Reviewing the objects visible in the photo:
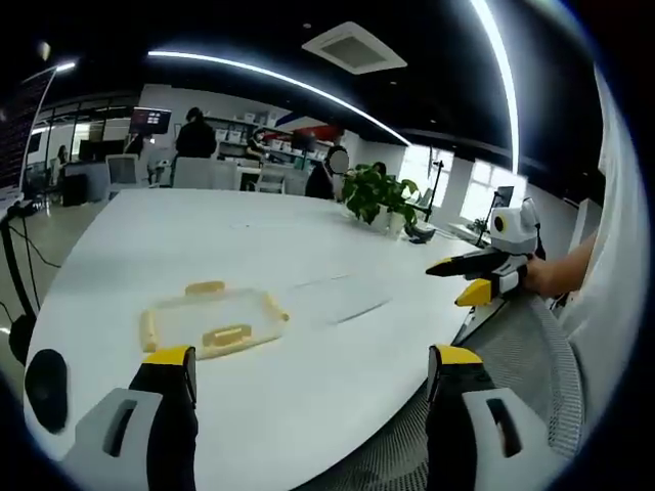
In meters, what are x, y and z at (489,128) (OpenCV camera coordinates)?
(3.251, -2.345, 2.805)

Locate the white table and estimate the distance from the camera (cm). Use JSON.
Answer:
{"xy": [307, 255], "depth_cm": 52.8}

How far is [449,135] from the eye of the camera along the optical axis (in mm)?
3879

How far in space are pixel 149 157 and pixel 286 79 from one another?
9.121 ft

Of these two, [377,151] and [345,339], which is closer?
[345,339]

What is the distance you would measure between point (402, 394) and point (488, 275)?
18.5cm

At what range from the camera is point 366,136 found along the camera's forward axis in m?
5.372

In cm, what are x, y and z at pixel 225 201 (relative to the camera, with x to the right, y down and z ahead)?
(-42.3, -20.3, 85.4)

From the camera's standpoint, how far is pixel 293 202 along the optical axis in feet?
3.730

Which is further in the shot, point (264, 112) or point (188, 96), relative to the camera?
point (264, 112)

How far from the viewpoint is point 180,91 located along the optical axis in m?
2.870

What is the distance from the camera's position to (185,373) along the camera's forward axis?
2.69 inches

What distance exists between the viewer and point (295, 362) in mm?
226

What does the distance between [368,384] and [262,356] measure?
0.128m

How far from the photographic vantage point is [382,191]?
2.899ft

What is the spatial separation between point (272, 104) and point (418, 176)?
3976mm

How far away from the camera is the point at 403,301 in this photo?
0.419 meters
